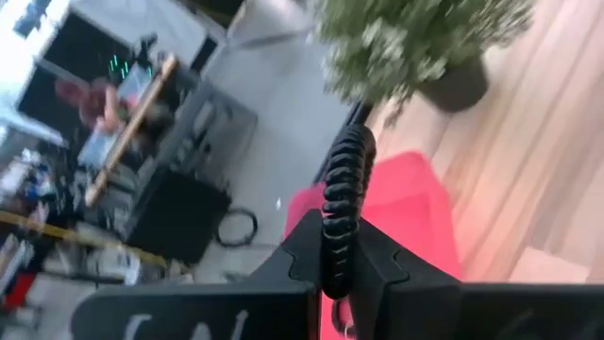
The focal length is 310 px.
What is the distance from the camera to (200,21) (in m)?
4.46

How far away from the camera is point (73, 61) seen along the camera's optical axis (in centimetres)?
367.8

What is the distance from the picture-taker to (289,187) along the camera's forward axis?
202.6 cm

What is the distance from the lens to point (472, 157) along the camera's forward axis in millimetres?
333

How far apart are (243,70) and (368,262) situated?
3892 millimetres

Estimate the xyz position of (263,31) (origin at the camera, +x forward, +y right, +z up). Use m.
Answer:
(3.776, -0.507, 1.750)

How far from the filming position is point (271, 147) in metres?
2.42

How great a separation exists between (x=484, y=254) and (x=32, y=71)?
4.54m

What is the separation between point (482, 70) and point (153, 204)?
7.414 ft

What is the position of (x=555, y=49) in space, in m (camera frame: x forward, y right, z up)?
(0.320, 0.266, 0.131)

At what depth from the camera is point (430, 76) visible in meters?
0.25

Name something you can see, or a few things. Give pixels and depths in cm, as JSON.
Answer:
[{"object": "black spring keychain", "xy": [342, 210], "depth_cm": 8.3}]

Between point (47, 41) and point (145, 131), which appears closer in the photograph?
point (145, 131)

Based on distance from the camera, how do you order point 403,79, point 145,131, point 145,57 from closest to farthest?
point 403,79 → point 145,57 → point 145,131

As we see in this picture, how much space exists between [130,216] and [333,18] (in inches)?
93.99

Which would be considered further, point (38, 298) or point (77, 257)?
point (38, 298)

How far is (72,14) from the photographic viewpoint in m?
3.63

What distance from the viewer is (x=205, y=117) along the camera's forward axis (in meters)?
3.01
